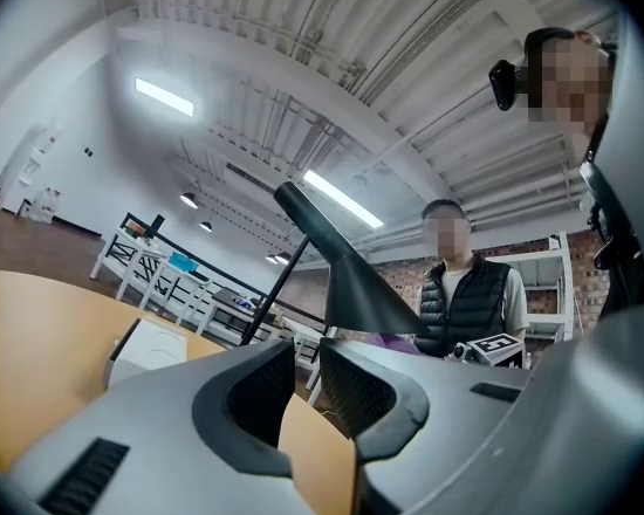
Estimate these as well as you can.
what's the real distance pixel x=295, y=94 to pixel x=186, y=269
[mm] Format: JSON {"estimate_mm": 2195}
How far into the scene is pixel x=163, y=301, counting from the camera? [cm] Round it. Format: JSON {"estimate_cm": 199}
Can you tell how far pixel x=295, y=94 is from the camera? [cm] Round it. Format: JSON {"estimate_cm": 125}
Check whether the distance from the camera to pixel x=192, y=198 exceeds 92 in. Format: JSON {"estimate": true}
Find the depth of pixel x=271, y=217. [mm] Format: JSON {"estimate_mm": 4286}
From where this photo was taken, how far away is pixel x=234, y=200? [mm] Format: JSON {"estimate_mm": 3959}
